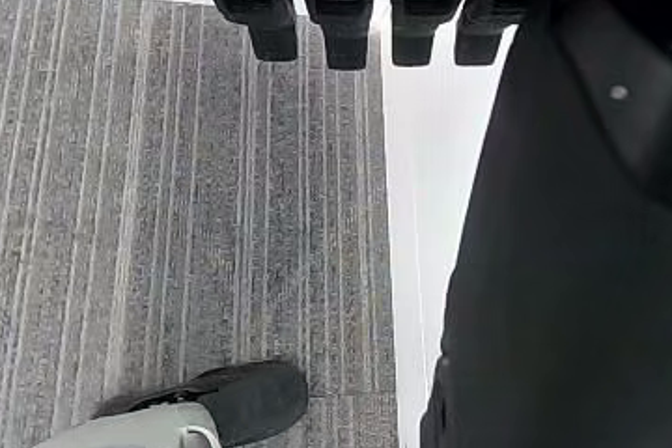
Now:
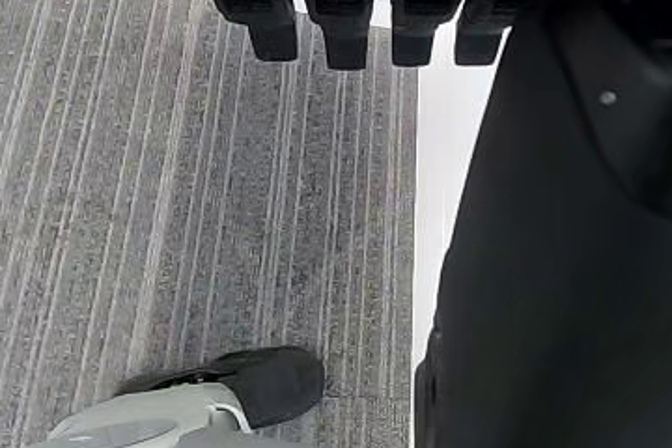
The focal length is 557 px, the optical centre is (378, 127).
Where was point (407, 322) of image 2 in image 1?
[388, 315]
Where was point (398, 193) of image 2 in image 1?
[370, 186]
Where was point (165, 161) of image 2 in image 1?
[126, 174]
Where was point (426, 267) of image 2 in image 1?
[402, 259]
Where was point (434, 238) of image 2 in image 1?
[407, 229]
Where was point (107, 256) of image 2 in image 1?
[74, 277]
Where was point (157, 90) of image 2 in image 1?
[113, 101]
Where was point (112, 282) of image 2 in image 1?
[82, 303]
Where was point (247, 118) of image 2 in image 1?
[209, 123]
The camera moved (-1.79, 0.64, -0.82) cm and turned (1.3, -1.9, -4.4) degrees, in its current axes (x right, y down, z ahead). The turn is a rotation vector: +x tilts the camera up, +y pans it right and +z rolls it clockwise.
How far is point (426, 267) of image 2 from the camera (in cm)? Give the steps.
Match in image 1: (402, 259)
Lens distortion: small
Corrected for the turn = (402, 259) rotated by (-1.3, 1.9, 4.4) degrees = (410, 275)
Disparity in x = 410 − 426 = -16 px
Pixels from centre = 410 − 378 = 32 px
Depth = (focal length × move right − pixels from centre × move ahead) / disparity = (557 × (-1.79) − 32 × (-0.82)) / (-16) = (-997.03 − (-26.24)) / (-16) = -970.79 / (-16) = 60.7 cm
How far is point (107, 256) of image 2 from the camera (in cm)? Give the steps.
Match in image 1: (74, 277)
Lens distortion: small
Corrected for the turn = (74, 277) rotated by (-1.3, 1.9, 4.4) degrees = (85, 265)
Disparity in x = 85 − 107 = -22 px
Pixels from centre = 85 − 378 = -293 px
Depth = (focal length × move right − pixels from centre × move ahead) / disparity = (557 × (-1.79) − (-293) × (-0.82)) / (-22) = (-997.03 − 240.26) / (-22) = -1237.29 / (-22) = 56.2 cm
